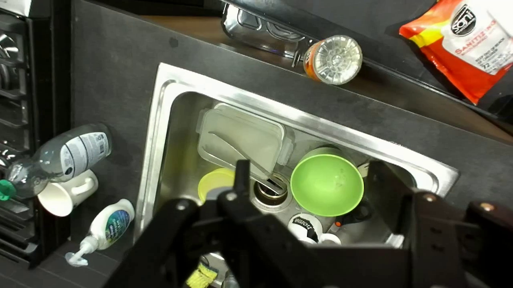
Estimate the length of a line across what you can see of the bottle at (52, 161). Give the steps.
Physical size ≈ 7.2 cm
Edges: (43, 145), (63, 181)
Apparent size = √((63 − 43)² + (181 − 145)²) = 41 px
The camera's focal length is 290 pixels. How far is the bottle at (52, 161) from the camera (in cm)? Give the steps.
Distance from the camera = focal length × physical size / apparent size = 290 × 7.2 / 41 = 50.9 cm
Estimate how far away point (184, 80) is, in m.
0.542
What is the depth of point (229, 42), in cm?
53.2
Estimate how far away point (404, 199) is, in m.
0.129
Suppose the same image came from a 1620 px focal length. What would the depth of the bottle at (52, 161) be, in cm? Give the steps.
Distance from the camera = focal length × physical size / apparent size = 1620 × 7.2 / 41 = 284.5 cm
